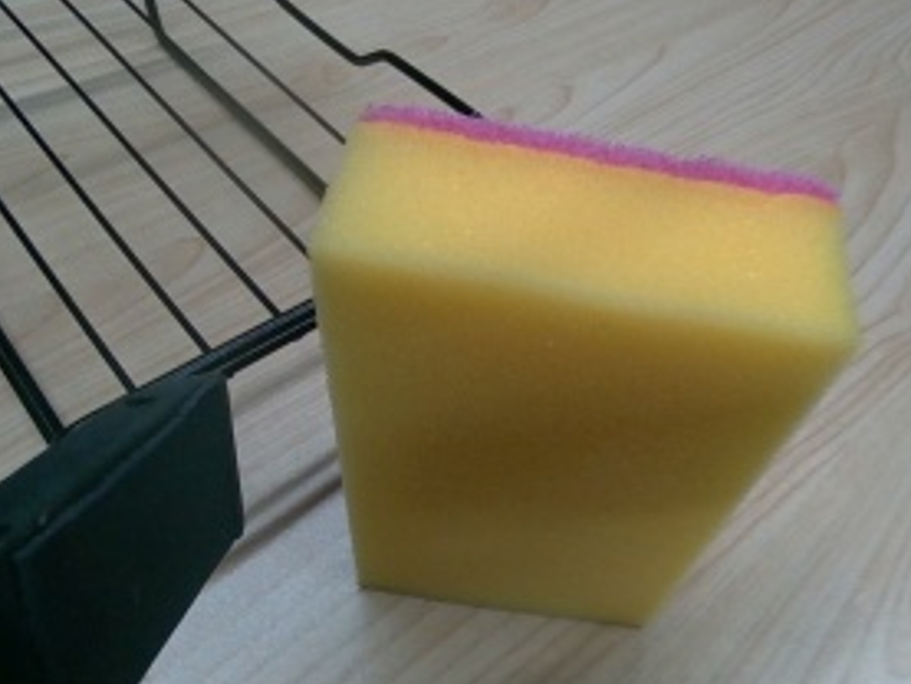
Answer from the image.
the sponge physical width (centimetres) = 7
